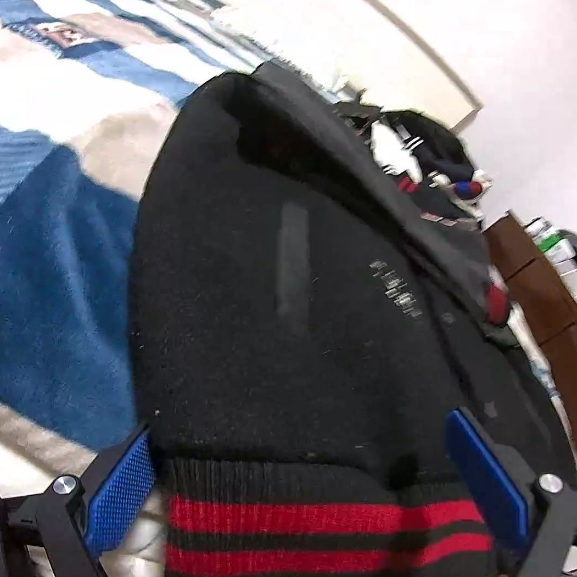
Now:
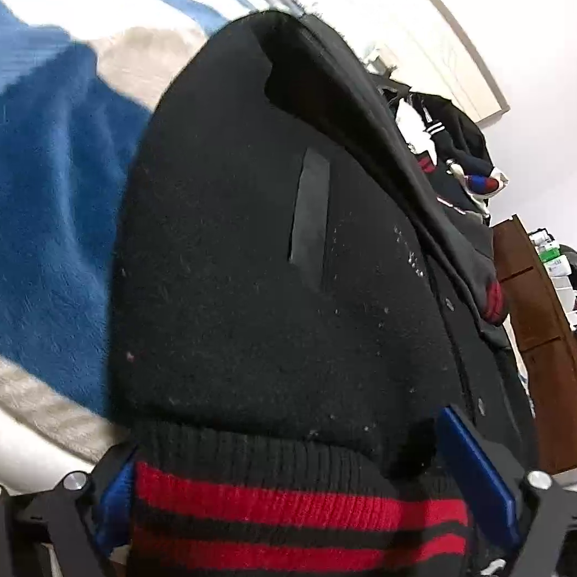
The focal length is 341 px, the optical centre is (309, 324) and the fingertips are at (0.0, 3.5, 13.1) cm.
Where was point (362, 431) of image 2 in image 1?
[357, 449]
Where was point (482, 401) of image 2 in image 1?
[493, 403]
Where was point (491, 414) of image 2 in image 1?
[503, 415]
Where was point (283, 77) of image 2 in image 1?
[251, 135]
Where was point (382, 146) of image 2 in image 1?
[355, 181]
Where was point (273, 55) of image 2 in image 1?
[239, 116]
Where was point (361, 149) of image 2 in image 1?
[338, 186]
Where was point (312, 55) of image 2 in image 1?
[272, 109]
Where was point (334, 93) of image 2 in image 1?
[300, 140]
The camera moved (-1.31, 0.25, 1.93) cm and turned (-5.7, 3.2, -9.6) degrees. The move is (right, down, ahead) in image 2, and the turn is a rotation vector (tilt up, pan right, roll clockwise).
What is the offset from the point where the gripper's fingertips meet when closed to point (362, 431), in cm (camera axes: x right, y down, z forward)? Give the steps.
Match in image 1: (357, 449)
Lens distortion: small
Without the rotation = (357, 449) rotated by (5.7, -3.2, 9.6) degrees = (319, 416)
Disparity in x = 319 - 362 = -43 px
Pixels from centre = 319 - 309 = 10 px
Depth = (focal length * move right - pixels from centre * move ahead) / disparity = (341 * (-1.31) - 10 * 1.93) / (-43) = (-446.71 - 19.3) / (-43) = -466.01 / (-43) = 10.8 cm
Right of the camera ≈ 1.8 cm
Down from the camera ≈ 3.5 cm
From the fingertips = (right, down, depth) - fingertips = (1.8, 3.5, 10.8) - (0.0, 3.5, 13.1) = (1.8, 0.0, -2.3) cm
Would closing now pinch that exact spot? yes
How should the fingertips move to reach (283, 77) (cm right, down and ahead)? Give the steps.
Match in image 1: (251, 135)
Lens distortion: too large to triangulate
Depth by eye ≈ 21.0 cm
Right of the camera ≈ -1.9 cm
Down from the camera ≈ -18.9 cm
From the fingertips = (right, down, depth) - fingertips = (-1.9, -18.9, 21.0) - (0.0, 3.5, 13.1) = (-1.9, -22.4, 7.9) cm
Would closing now pinch that exact spot? no
